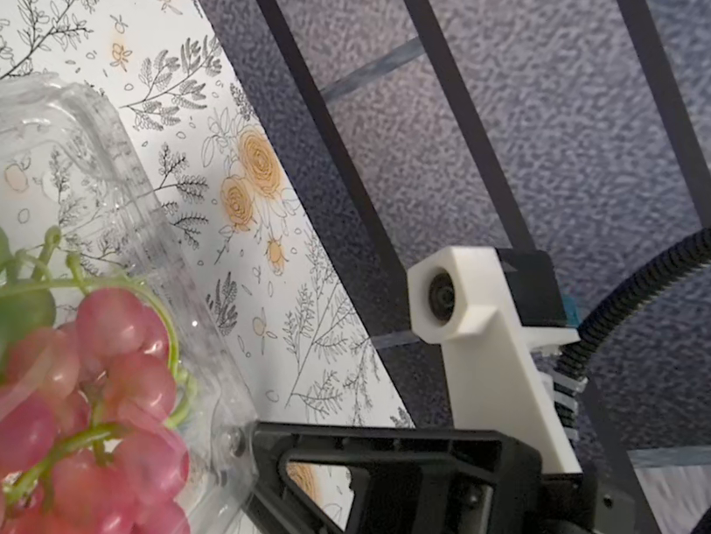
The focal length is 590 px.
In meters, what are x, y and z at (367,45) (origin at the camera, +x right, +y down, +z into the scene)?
(0.004, -0.135, 0.398)

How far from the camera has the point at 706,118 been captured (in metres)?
0.38

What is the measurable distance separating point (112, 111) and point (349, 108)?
202mm

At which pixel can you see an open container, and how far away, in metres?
[130, 159], 0.252 metres

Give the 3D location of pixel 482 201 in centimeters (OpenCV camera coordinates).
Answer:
(7.5, -4.1, 42.8)

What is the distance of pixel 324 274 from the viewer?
1.271 feet

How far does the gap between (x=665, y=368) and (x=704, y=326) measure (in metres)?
0.03

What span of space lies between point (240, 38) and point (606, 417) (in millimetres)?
355

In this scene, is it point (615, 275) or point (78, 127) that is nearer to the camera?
point (78, 127)

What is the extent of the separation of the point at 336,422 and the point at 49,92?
232 millimetres

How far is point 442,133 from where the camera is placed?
414 millimetres

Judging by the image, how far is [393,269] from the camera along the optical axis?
0.47 m

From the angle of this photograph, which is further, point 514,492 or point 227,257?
point 227,257

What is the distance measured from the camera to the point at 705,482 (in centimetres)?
48.7

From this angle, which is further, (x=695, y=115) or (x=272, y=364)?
(x=695, y=115)

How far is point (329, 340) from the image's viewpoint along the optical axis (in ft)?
1.22

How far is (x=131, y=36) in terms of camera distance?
27.2cm

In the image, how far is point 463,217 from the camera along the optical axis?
437 millimetres
